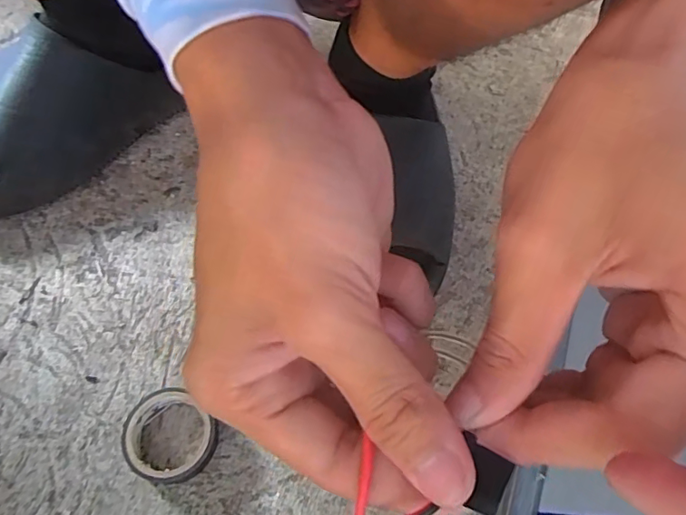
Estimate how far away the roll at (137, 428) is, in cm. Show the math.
Edge pixels: (171, 386), (171, 484)
Real size: about 5.9 cm
Size in pixels = 484 - 386 = 98 px
Focal length: about 530 px
Depth = focal length * real size / size in pixels = 530 * 5.9 / 98 = 31.9 cm
